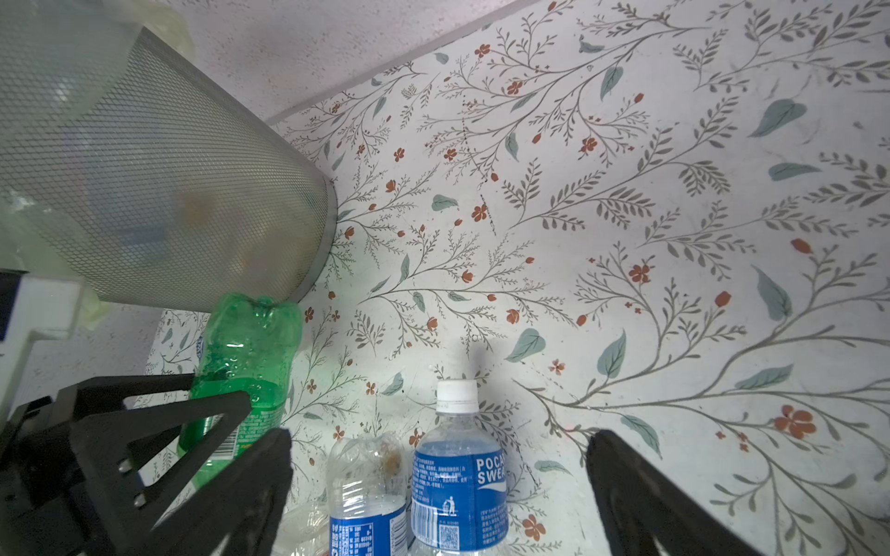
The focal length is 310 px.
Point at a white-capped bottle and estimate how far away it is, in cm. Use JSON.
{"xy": [459, 487], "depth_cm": 19.1}
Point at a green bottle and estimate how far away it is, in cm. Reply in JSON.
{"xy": [251, 332], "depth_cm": 22.6}
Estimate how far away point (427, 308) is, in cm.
30.6
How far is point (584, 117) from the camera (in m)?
0.282
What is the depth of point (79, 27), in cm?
19.5
